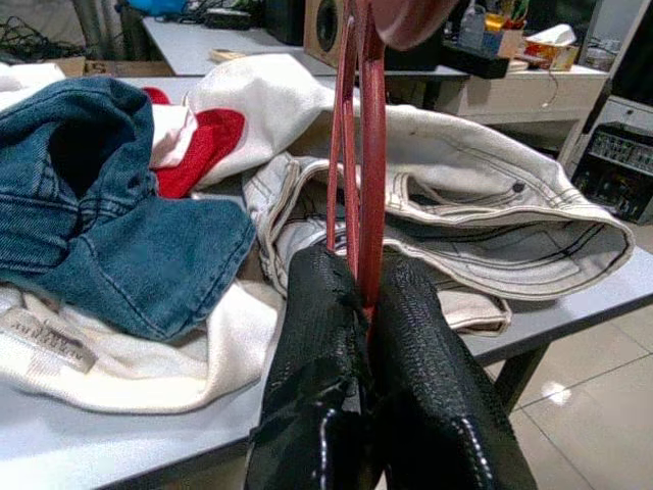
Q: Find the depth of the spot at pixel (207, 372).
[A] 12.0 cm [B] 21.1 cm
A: B
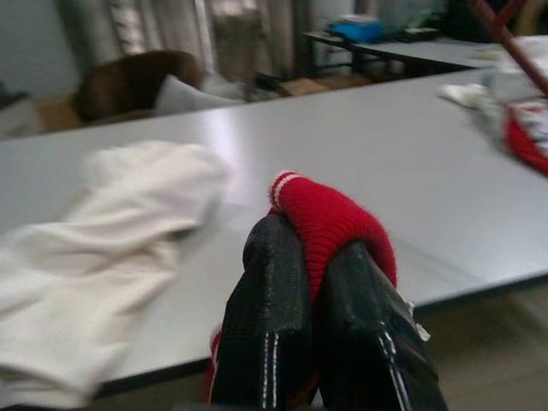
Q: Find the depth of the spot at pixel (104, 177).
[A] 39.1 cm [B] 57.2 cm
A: A
